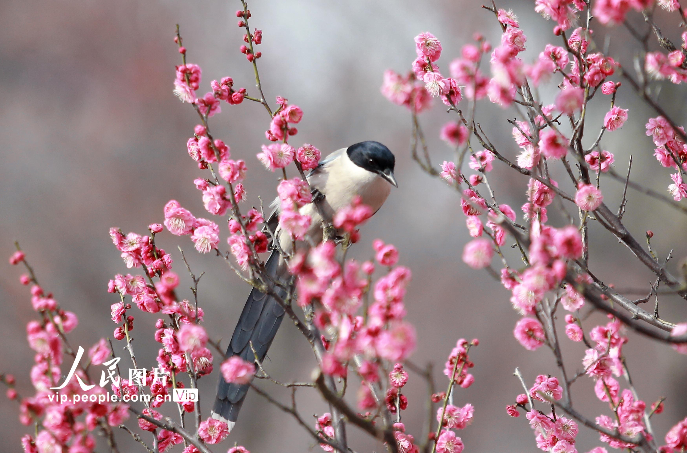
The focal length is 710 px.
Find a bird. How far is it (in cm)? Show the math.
Location: (332, 196)
Endpoints: (211, 415), (372, 141)
Size in the image = √((372 − 211)² + (415 − 141)²) = 318 px
True size ≈ 29.0 cm
Depth = focal length × true size / size in the image = 710 × 29.0 / 318 = 64.7 cm
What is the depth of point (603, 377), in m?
0.47
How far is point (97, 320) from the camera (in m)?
0.92
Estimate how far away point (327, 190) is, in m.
0.65
